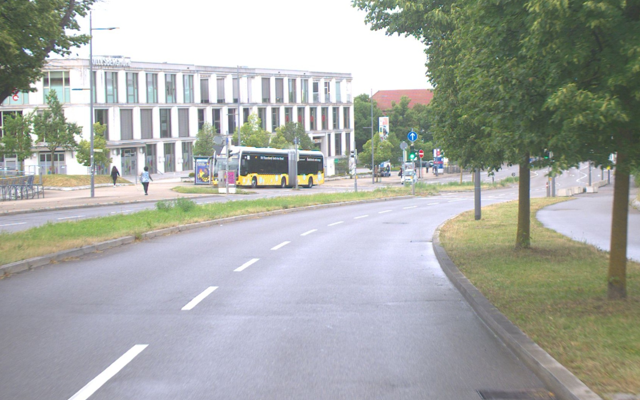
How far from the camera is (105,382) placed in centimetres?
974

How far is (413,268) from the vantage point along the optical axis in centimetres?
2177

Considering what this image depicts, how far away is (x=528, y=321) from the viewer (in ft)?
42.1

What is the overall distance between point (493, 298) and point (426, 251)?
11.0 meters

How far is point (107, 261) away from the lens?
2284 cm

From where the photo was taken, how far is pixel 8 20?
21.1 m

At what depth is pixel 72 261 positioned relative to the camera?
2232 centimetres

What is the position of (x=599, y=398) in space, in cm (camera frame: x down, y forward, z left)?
(127, 846, -180)

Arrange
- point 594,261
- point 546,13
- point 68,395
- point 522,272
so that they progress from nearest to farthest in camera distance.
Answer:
point 68,395 < point 546,13 < point 522,272 < point 594,261

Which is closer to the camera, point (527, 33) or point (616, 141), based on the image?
point (616, 141)

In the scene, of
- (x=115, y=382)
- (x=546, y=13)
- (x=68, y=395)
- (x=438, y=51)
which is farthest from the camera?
(x=438, y=51)

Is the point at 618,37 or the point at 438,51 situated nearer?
the point at 618,37

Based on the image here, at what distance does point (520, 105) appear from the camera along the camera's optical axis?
12519mm

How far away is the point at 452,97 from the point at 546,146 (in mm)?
8617

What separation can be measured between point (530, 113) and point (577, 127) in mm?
620

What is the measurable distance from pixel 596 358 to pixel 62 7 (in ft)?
46.9

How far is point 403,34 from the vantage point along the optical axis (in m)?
22.0

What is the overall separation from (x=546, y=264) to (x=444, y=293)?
11.7ft

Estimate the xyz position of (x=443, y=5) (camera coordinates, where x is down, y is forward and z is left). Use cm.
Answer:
(-303, 2058, -193)

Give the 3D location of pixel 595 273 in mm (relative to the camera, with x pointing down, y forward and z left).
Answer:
(1015, 18332, -3844)

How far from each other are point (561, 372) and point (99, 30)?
53.3 ft

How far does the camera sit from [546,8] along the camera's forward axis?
11195 mm

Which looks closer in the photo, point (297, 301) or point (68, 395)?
point (68, 395)
